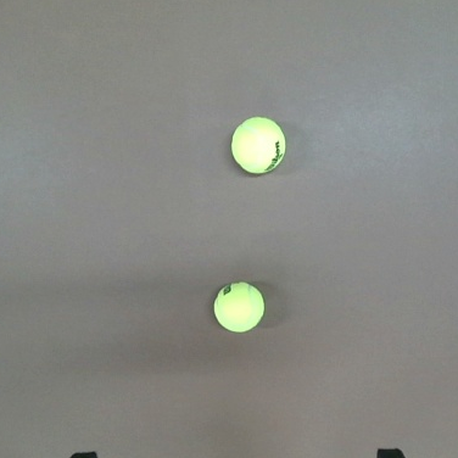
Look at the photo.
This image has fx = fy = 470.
Width across the ball @ column 257, row 139, please. Answer in a sentence.
A gripper closing on the ball @ column 257, row 139 needs an opening of about 6.5 cm.

the depth at the ball @ column 257, row 139? Answer in a sentence.
The estimated depth of the ball @ column 257, row 139 from the camera is 57.0 cm.

